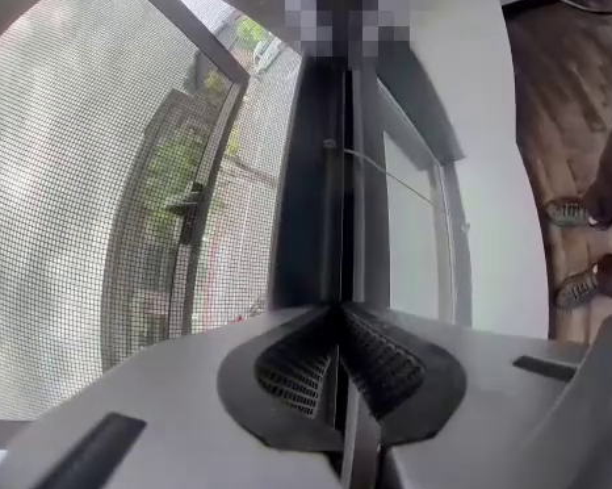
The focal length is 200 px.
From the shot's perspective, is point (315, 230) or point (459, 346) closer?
point (459, 346)

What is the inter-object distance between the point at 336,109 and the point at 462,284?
965mm

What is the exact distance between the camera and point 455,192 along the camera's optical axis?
760 millimetres

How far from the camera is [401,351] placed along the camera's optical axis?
0.067 meters

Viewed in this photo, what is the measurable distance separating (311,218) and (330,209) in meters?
0.013

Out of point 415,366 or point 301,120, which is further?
point 301,120

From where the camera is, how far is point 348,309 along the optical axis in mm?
104

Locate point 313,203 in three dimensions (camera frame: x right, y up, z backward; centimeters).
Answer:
(0.4, 2.5, -12.0)

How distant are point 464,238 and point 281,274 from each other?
0.958m

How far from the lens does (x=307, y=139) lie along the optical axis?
122 millimetres

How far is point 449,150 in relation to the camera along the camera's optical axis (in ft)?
2.245

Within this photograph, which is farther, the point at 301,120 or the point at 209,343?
the point at 301,120

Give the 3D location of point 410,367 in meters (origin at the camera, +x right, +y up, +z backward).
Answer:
(0.036, -0.047, -0.063)

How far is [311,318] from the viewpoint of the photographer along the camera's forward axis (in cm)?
9.8

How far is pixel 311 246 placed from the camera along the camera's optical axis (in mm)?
119

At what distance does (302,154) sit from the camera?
120 millimetres

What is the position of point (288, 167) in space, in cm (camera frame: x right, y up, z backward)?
(-1.2, 4.7, -11.7)

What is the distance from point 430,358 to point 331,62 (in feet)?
0.688

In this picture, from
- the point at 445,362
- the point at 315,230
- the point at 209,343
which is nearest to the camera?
the point at 445,362

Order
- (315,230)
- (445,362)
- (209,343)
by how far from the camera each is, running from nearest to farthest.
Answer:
(445,362)
(209,343)
(315,230)

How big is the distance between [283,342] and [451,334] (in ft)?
0.216

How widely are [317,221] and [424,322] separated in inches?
3.14

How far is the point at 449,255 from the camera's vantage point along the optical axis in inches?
30.78
